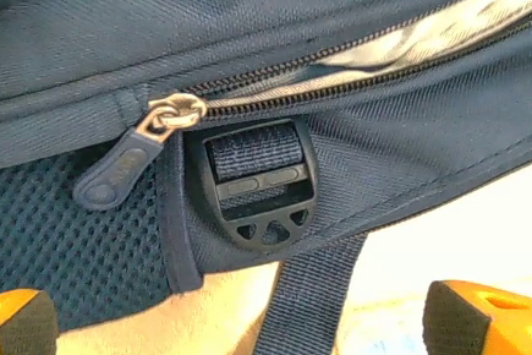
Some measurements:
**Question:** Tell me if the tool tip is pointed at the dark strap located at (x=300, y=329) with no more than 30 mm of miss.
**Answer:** no

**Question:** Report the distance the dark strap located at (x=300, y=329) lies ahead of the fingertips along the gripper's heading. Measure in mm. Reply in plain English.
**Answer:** Projected onto the approach axis, the distance from the fingertips to the dark strap located at (x=300, y=329) comes to 43 mm.

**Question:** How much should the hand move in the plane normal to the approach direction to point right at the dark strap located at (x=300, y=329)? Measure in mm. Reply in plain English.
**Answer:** The alignment correction needed for the dark strap located at (x=300, y=329) in the tool frame is 22 mm to the right and 57 mm down.

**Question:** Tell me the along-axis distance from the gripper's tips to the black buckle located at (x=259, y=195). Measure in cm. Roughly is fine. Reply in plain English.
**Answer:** The approach depth from the fingertips to the black buckle located at (x=259, y=195) is about 4 cm.

